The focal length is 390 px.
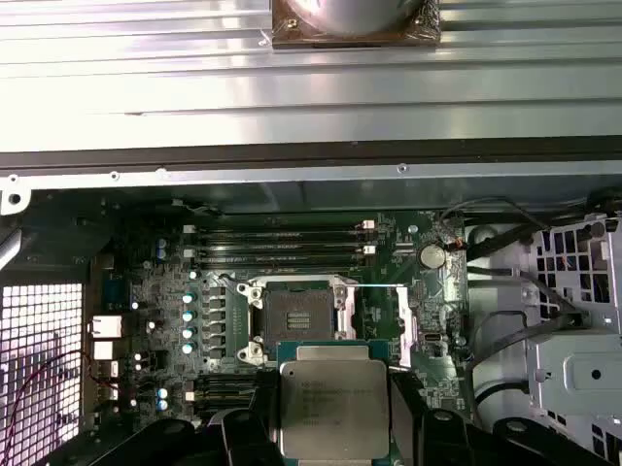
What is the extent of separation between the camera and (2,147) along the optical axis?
0.367m

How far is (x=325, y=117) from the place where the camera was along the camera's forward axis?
366mm

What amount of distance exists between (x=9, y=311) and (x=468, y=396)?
1.080 ft

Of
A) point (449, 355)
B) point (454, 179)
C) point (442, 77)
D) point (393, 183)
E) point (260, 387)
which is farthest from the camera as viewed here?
point (442, 77)

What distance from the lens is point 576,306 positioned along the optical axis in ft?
0.911

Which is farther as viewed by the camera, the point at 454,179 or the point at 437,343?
the point at 437,343

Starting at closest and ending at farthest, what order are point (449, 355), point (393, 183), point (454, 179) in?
point (454, 179)
point (393, 183)
point (449, 355)

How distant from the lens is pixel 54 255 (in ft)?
0.793

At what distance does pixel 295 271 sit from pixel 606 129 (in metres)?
0.313

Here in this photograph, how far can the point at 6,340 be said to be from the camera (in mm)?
220

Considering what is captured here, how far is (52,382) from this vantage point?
25.7 centimetres

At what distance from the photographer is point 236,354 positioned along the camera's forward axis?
0.322m

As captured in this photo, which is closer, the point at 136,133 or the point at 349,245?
the point at 349,245

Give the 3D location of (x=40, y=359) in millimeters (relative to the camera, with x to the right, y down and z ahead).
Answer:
(-176, 79, 247)

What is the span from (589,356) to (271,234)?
239 millimetres

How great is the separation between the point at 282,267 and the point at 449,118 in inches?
8.30

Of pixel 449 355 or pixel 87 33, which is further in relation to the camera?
pixel 87 33

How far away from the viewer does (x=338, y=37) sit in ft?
1.198

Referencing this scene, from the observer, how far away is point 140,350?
1.059 feet

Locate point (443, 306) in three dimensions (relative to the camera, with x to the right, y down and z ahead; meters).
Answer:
(0.111, 0.057, 0.322)

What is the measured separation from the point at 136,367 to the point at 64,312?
2.91 inches

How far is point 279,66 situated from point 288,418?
1.070ft

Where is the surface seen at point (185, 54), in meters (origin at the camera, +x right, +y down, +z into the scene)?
(-0.124, -0.181, 0.375)
